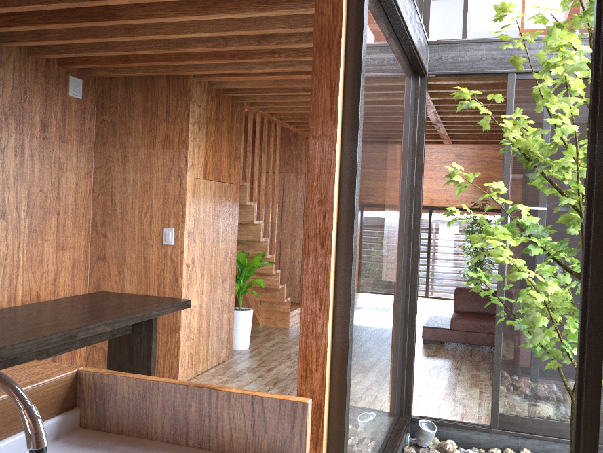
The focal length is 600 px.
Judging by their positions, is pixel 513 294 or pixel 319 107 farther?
pixel 513 294

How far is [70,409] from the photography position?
1.38 meters

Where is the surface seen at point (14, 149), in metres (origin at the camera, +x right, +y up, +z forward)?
(-1.88, 0.50, 3.94)

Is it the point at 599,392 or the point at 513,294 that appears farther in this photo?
the point at 513,294

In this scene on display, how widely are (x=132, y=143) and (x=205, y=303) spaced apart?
4.56 ft

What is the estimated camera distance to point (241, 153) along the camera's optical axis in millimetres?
5402

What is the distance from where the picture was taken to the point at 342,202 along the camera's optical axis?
2.05m

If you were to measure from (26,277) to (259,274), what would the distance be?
2.91 m

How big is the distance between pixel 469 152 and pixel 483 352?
3.58 m

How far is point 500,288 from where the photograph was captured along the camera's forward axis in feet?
12.6

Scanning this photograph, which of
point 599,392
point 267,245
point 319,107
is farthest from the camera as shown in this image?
point 267,245

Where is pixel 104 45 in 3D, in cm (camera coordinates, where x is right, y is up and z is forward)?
(-126, 116, 384)

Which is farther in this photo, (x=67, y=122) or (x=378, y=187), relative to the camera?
(x=67, y=122)

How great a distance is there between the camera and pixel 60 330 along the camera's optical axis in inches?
113

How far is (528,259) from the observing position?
12.5 feet

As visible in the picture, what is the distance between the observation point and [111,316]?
129 inches

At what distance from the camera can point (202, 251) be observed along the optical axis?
477 cm

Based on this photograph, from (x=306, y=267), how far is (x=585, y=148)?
1.43 metres

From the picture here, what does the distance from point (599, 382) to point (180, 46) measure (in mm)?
2945

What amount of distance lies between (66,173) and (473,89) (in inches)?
121

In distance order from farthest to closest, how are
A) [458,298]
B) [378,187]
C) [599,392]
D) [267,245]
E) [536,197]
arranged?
[458,298] → [267,245] → [536,197] → [378,187] → [599,392]

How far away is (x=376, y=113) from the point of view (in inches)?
106

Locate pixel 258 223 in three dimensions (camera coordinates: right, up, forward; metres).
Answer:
(-0.42, 0.03, 5.88)
